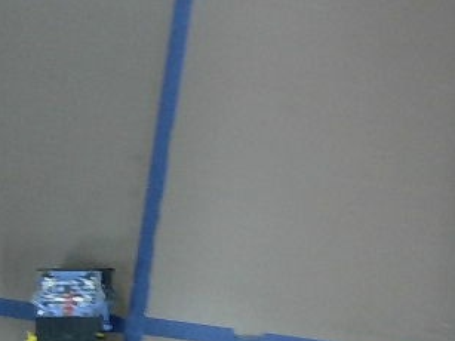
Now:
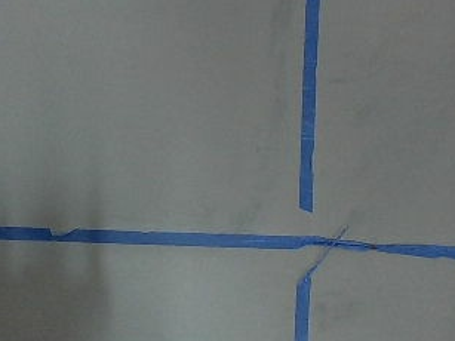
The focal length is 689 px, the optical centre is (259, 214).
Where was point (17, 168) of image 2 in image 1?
[198, 243]
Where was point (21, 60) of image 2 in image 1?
[220, 98]
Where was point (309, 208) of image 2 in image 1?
out of view
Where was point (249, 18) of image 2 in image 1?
out of view
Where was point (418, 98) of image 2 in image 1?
out of view
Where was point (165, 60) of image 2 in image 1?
[417, 117]
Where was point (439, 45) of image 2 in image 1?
out of view
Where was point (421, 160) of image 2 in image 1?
out of view
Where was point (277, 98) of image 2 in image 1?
out of view
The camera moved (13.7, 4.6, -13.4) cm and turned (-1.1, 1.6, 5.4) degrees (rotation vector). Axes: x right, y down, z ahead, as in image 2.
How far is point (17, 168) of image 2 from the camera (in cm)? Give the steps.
In image 1: (198, 243)
Lens distortion: small
Corrected for the turn = (198, 243) rotated by (1.1, -1.6, -5.4) degrees = (181, 236)
Parallax in x = 181 - 17 = 164 px
Pixels from centre = 181 - 259 = -78 px
Depth = (focal length * move right - pixels from centre * move ahead) / parallax = (689 * 13.7 - (-78) * (-13.4)) / 164 = (9439.3 - 1045.2) / 164 = 8394.1 / 164 = 51.2 cm
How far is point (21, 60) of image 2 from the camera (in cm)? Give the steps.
In image 1: (220, 98)
Lens distortion: small
Corrected for the turn = (220, 98) rotated by (1.1, -1.6, -5.4) degrees = (189, 89)
Parallax in x = 189 - 21 = 168 px
Pixels from centre = 189 - 259 = -70 px
Depth = (focal length * move right - pixels from centre * move ahead) / parallax = (689 * 13.7 - (-70) * (-13.4)) / 168 = (9439.3 - 938) / 168 = 8501.3 / 168 = 50.6 cm
